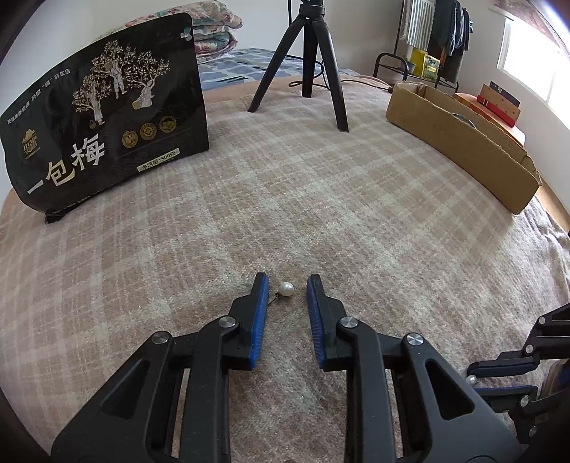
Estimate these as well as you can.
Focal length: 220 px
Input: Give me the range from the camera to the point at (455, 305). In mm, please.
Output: 109
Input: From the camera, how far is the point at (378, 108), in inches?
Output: 12.5
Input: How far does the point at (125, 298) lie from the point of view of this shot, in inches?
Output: 4.1
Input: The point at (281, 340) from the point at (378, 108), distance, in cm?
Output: 37.6
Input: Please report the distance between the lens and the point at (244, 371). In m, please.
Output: 0.089
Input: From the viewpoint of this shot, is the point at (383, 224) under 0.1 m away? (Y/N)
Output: N.
